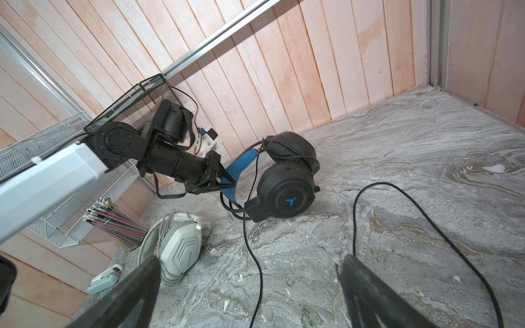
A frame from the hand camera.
If the black headset at (286, 195) tows the white headset at (182, 249) behind it, which way is the pair heading in the image, left or right?
Answer: right
Trimming the image from the top edge downward, which of the black headset at (286, 195) or the white headset at (182, 249) stays visible longer?
Answer: the white headset
If a plate must go to the left of both the black headset at (286, 195) and the white headset at (182, 249) in the image, which one must it go beside, the white headset at (182, 249) or the black headset at (286, 195)?
Answer: the white headset
If the photo is revealed on screen with a downward wipe, which of the black headset at (286, 195) or the white headset at (182, 249) shows up first?
Answer: the black headset
